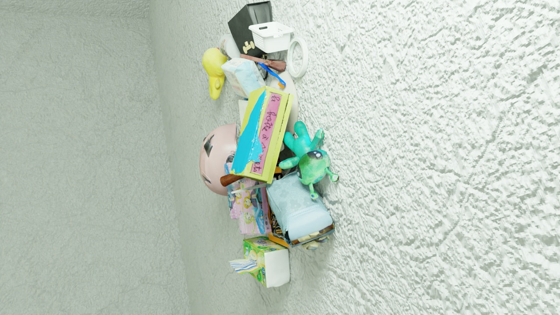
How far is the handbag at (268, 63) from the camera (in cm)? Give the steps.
Endpoints: (240, 57), (285, 66)
Real span ≈ 12.0 cm
Span in pixels = sqrt((285 - 240)^2 + (66 - 57)^2) = 46 px
Focal length ≈ 400 px
Distance = focal length * real span / span in pixels = 400 * 12.0 / 46 = 104.3 cm
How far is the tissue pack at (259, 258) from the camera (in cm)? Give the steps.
Endpoints: (229, 261), (289, 280)
Real span ≈ 18.6 cm
Span in pixels = sqrt((289 - 229)^2 + (280 - 261)^2) = 63 px
Distance = focal length * real span / span in pixels = 400 * 18.6 / 63 = 118.1 cm
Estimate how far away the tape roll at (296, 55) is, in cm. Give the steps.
Endpoints: (299, 37), (295, 78)
Real span ≈ 9.8 cm
Span in pixels = sqrt((299 - 295)^2 + (78 - 37)^2) = 41 px
Distance = focal length * real span / span in pixels = 400 * 9.8 / 41 = 95.6 cm
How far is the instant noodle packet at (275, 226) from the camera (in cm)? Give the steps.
Endpoints: (276, 167), (284, 246)
Real span ≈ 23.0 cm
Span in pixels = sqrt((284 - 276)^2 + (246 - 167)^2) = 79 px
Distance = focal length * real span / span in pixels = 400 * 23.0 / 79 = 116.5 cm
